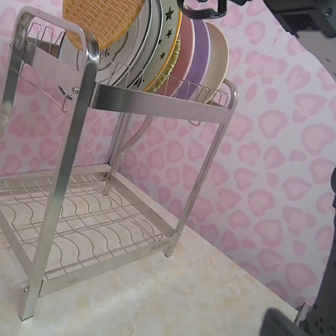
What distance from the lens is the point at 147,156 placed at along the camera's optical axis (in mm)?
1060

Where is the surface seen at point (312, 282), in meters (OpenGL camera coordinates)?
(0.358, -0.272, -0.820)

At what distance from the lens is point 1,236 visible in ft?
1.791

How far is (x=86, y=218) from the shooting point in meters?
0.721

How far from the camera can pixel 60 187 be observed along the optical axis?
0.361m

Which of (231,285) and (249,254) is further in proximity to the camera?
(249,254)

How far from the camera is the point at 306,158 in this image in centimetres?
80.4

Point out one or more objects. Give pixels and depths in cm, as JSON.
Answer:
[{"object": "dish rack", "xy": [159, 101], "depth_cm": 43.0}]

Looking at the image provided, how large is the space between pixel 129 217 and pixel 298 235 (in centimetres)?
44.4

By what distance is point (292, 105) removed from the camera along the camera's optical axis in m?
0.810

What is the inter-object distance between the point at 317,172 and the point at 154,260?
0.457 m

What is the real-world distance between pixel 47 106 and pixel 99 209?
12.45 inches

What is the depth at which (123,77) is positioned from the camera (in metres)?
0.402

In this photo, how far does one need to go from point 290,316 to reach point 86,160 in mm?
726

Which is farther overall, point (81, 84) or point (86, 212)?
point (86, 212)

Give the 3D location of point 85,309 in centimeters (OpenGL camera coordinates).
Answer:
(-14.7, -22.9, -49.0)

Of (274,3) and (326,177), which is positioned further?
(326,177)

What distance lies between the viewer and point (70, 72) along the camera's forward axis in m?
0.354
